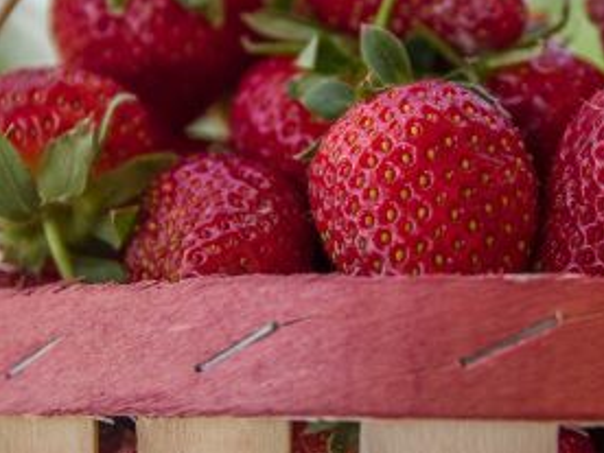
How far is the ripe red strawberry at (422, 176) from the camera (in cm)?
25.5
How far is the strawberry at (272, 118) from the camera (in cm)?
29.9
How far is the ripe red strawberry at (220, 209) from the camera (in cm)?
27.4
